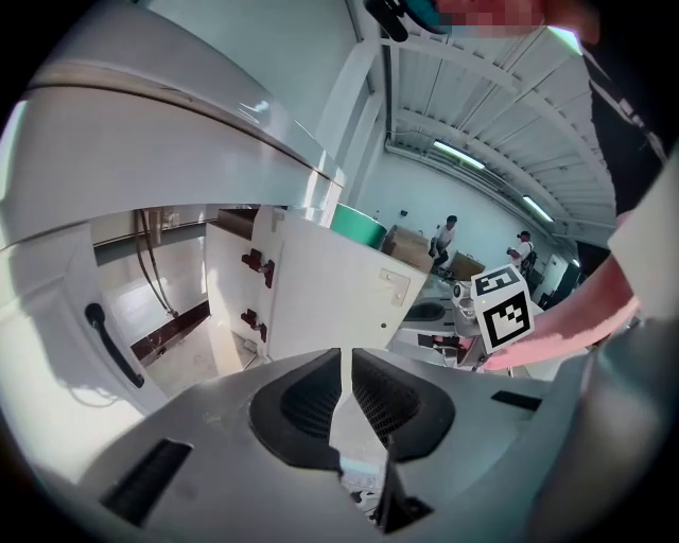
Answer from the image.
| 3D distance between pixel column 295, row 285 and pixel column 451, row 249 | 4510 millimeters |
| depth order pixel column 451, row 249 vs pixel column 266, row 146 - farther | pixel column 451, row 249 |
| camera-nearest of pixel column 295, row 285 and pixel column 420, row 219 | pixel column 295, row 285 |
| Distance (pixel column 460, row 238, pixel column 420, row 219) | 1189 millimeters |
